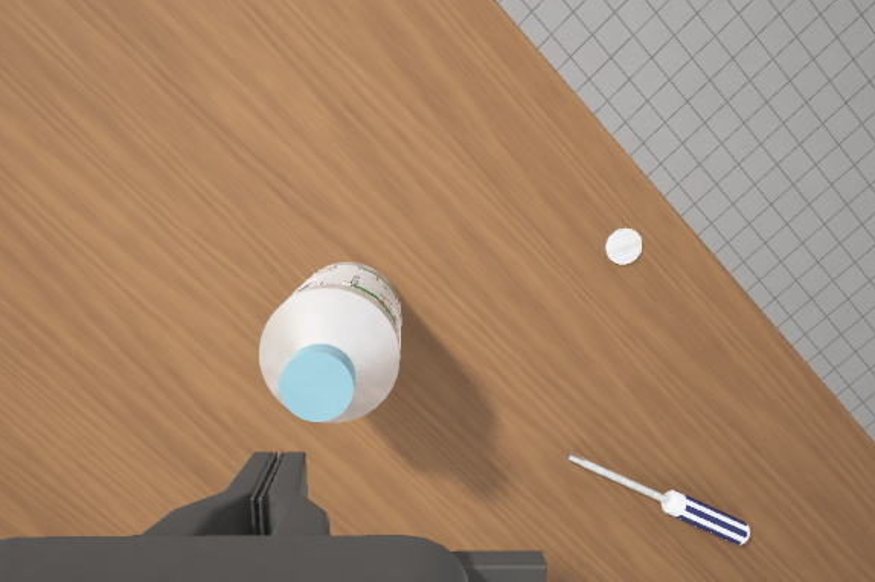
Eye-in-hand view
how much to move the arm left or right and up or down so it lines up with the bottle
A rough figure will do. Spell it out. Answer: right by one centimetre, up by two centimetres
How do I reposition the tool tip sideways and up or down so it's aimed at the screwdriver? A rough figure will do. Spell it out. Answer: right by twenty-two centimetres, down by twelve centimetres
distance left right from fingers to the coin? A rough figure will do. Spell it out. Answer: right by seventeen centimetres
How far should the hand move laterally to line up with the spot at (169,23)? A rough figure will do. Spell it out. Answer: left by nine centimetres
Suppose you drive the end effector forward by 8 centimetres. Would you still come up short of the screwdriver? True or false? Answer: true
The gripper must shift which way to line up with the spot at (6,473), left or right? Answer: left
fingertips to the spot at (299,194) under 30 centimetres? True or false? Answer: true
